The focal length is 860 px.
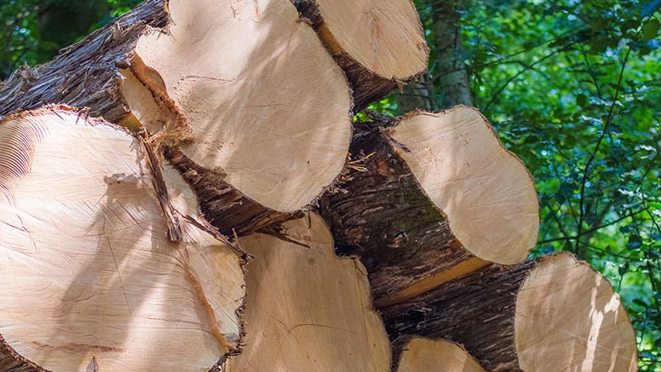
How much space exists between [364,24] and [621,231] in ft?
7.11

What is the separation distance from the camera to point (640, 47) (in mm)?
4918

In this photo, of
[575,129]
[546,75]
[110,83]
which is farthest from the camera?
[546,75]

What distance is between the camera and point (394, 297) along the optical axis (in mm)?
3337

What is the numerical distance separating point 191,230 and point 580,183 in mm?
3029

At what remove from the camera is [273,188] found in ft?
8.97

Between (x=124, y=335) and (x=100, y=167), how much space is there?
1.54ft

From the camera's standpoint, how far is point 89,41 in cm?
299

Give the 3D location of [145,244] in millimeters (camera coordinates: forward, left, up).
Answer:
(2372, 513, -162)

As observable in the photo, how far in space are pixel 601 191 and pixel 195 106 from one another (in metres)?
2.82

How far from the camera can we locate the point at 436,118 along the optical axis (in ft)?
11.0

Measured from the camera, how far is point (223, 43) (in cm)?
280

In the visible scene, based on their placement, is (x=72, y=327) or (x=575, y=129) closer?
(x=72, y=327)

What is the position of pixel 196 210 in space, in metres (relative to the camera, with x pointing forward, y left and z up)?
(2.55, 0.40, -0.07)

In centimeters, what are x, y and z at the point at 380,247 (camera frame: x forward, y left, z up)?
(325, -19, -23)

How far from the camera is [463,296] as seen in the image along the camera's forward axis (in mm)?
3469

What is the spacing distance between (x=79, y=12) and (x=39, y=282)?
5.17 meters

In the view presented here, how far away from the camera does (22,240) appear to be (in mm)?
2158

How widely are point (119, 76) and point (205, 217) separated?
498mm

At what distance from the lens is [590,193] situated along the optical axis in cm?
479

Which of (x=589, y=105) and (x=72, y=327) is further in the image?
(x=589, y=105)

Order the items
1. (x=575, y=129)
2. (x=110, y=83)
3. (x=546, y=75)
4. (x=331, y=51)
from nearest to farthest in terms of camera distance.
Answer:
1. (x=110, y=83)
2. (x=331, y=51)
3. (x=575, y=129)
4. (x=546, y=75)

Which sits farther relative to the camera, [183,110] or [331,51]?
[331,51]
